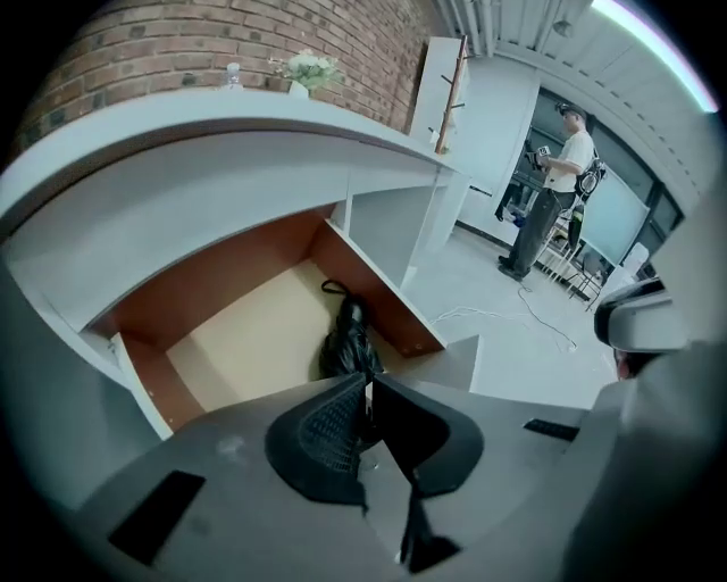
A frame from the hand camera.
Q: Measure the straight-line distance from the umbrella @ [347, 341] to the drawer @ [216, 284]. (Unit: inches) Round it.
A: ~7 in
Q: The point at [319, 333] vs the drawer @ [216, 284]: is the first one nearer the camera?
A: Nope.
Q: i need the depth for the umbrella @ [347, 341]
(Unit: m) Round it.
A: The depth is 0.22 m.
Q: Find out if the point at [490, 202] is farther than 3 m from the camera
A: Nope.
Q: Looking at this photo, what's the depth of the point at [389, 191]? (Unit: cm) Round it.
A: Around 66 cm.
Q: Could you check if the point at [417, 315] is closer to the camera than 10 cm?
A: Nope.
